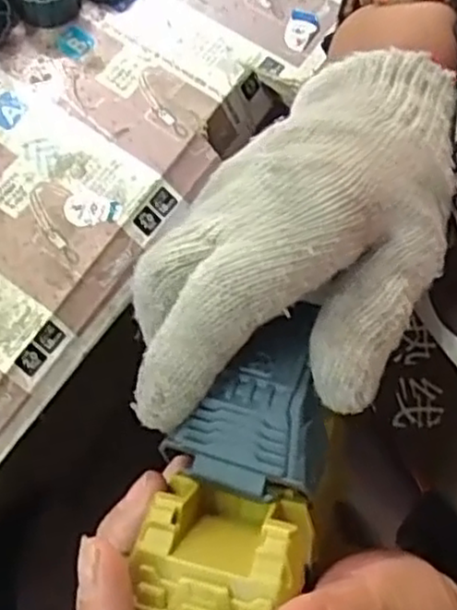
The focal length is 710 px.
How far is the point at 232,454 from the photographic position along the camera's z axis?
248mm

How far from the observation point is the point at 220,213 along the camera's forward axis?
0.827 feet

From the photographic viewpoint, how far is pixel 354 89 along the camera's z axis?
284 millimetres

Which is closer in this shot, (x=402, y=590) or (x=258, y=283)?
(x=258, y=283)

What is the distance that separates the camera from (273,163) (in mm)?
253

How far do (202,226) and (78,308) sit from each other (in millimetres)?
136

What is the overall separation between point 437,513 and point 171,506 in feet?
0.51

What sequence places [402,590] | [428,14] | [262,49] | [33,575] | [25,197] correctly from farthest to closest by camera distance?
1. [33,575]
2. [262,49]
3. [25,197]
4. [428,14]
5. [402,590]

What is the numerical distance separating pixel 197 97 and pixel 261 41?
0.189 feet

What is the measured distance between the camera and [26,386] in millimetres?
353

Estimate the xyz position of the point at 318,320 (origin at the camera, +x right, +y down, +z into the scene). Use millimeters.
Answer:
(32, 5, 254)

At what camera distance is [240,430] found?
247 millimetres

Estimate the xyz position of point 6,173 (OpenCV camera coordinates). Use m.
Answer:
(-0.122, -0.073, 0.378)

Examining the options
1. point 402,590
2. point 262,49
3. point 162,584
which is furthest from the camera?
point 262,49

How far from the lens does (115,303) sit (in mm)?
376

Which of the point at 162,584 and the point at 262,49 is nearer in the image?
the point at 162,584

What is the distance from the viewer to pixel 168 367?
0.24 metres

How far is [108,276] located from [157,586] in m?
0.18

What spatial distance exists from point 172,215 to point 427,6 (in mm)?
166

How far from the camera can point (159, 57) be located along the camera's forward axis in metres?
0.41

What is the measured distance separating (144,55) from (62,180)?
0.09 metres

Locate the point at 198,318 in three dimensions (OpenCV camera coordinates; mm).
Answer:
(-10, 4, 234)

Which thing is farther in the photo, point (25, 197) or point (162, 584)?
point (25, 197)
